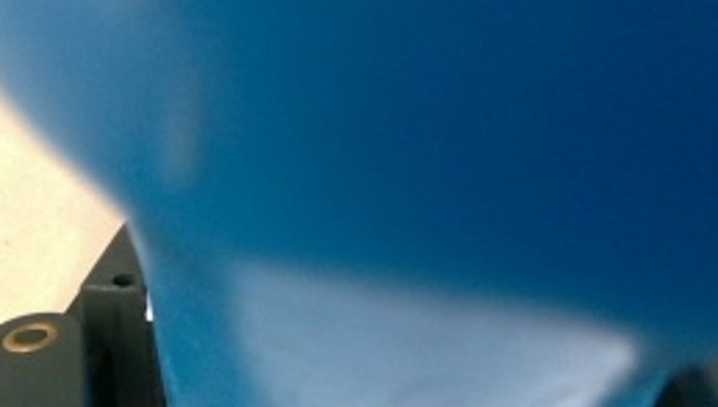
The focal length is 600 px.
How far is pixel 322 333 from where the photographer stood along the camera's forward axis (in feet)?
0.167

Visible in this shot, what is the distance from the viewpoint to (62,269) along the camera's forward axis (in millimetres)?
1099

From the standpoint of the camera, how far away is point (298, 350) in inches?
2.06

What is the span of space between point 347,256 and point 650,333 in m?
0.026

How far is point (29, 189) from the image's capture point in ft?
3.997

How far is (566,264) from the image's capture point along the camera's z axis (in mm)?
49

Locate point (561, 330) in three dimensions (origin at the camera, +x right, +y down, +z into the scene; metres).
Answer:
(0.016, 0.010, 0.051)

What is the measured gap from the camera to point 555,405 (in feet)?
0.183

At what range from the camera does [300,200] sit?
48 millimetres

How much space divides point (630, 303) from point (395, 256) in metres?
0.019

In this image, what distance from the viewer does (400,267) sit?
4.8cm

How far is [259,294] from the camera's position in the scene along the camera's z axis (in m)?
0.050

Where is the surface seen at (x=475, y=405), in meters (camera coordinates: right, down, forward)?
(0.010, 0.018, 0.055)

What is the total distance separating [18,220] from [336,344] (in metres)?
1.316

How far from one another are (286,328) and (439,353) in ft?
0.042

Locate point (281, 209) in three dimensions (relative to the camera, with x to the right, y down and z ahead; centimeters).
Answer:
(-0.6, 0.0, 4.8)
